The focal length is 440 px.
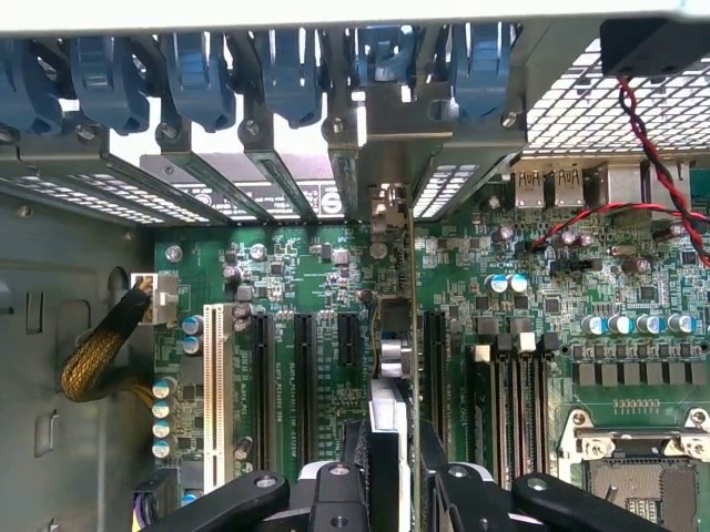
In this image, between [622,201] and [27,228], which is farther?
[622,201]

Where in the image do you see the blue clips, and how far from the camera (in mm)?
(201, 79), 89 mm

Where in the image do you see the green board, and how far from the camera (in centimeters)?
(276, 266), 21.4 centimeters

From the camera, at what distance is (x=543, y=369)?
204mm

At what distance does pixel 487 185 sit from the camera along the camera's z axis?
20.1 cm

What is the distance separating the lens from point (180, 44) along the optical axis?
8.8cm

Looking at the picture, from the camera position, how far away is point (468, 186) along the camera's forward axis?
0.145 metres

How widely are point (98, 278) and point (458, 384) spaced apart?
168 millimetres

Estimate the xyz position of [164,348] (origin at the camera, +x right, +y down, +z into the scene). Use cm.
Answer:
(-9.2, 3.8, 21.2)

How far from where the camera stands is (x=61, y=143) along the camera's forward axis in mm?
105

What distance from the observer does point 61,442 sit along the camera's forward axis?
158 mm

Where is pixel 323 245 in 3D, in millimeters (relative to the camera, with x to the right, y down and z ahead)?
(-15, -13, 213)

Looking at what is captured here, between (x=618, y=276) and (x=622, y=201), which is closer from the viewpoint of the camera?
(x=622, y=201)

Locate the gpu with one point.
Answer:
[387, 371]

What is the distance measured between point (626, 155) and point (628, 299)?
0.072 meters

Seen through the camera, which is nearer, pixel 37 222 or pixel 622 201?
pixel 37 222

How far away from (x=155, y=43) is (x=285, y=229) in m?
0.127

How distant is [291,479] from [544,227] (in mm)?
172

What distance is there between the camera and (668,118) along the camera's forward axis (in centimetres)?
13.8

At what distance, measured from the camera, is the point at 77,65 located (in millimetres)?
90
